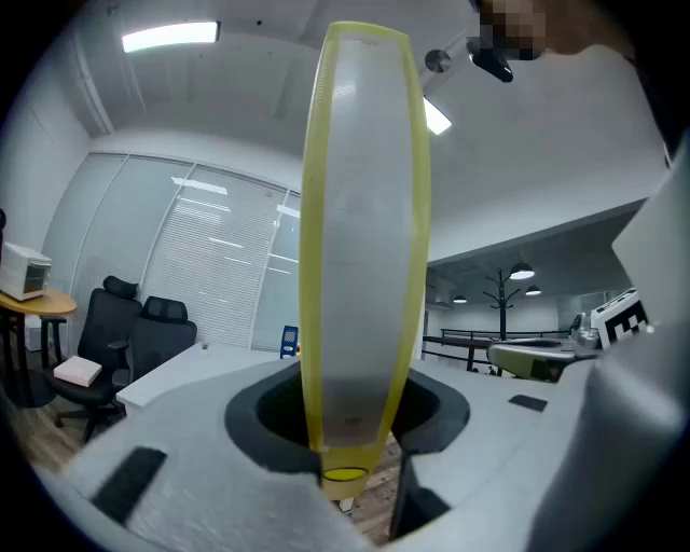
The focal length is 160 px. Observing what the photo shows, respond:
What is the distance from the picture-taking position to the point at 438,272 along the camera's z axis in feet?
15.91

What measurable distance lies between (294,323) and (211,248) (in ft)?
3.35

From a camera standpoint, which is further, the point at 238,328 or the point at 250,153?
the point at 250,153

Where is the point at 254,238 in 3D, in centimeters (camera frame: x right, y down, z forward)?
(-83.3, -34.0, 139.0)

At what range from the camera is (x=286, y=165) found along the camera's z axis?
5.374 feet

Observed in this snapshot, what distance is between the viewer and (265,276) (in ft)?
4.55

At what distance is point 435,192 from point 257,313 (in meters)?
3.32

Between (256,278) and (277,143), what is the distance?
1.70 meters

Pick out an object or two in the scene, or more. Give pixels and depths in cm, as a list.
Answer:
- folder [360, 268]: 5.4 cm

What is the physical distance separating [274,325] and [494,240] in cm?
283.1

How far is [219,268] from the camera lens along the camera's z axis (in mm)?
1208

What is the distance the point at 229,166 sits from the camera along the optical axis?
133.0cm

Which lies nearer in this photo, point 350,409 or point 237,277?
point 350,409

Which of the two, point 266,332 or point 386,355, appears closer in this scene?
point 386,355

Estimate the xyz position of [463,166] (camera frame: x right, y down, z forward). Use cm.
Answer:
(204.8, -187.7, 212.1)

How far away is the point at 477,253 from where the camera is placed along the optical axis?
199.8cm

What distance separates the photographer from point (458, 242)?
6.986 feet

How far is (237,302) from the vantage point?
1.25 meters
